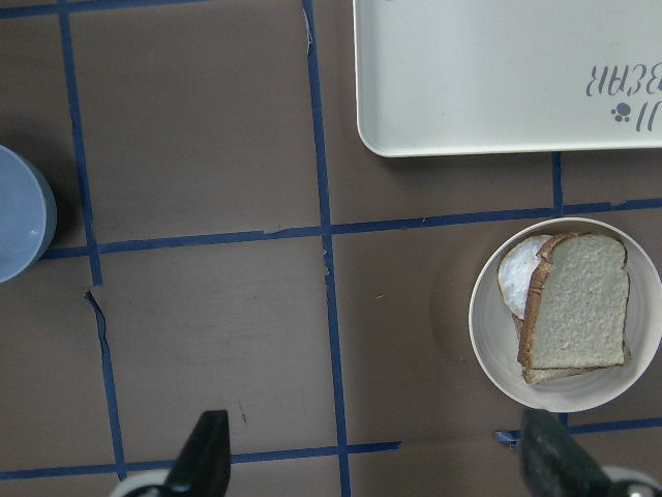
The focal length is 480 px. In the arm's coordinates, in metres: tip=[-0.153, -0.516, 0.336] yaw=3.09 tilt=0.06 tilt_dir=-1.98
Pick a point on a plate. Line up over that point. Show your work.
Plate: at (582, 392)
Where the gripper would land: (341, 287)
Error right in the picture ≈ 0.250 m
Error up in the picture ≈ -0.115 m
Picture right, in the arm's axes = (cos(yaw), sin(yaw)) = (cos(3.09), sin(3.09)) = (-0.999, 0.052)
Picture up, in the arm's axes = (-sin(yaw), cos(yaw)) = (-0.052, -0.999)
Move = error right · picture right + error up · picture up = 0.250 · (-0.999, 0.052) + (-0.115) · (-0.052, -0.999) = (-0.244, 0.128) m
Goal = tip + move = (-0.153, -0.516) + (-0.244, 0.128) = (-0.397, -0.388) m
Distance to move = √((-0.244)² + 0.128²) = 0.276 m
Lined up before the move (within 0.02 m)? 0.276 ≥ 0.02, so no
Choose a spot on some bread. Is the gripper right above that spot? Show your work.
Bread: at (577, 295)
Where the gripper would land: (341, 287)
Error right in the picture ≈ 0.228 m
Error up in the picture ≈ -0.007 m
Picture right, in the arm's axes = (cos(yaw), sin(yaw)) = (cos(3.09), sin(3.09)) = (-0.999, 0.052)
Picture up, in the arm's axes = (-sin(yaw), cos(yaw)) = (-0.052, -0.999)
Move = error right · picture right + error up · picture up = 0.228 · (-0.999, 0.052) + (-0.007) · (-0.052, -0.999) = (-0.227, 0.019) m
Goal = tip + move = (-0.153, -0.516) + (-0.227, 0.019) = (-0.380, -0.497) m
Distance to move = √((-0.227)² + 0.019²) = 0.228 m
Lined up (within 0.02 m)? 0.228 ≥ 0.02, so no
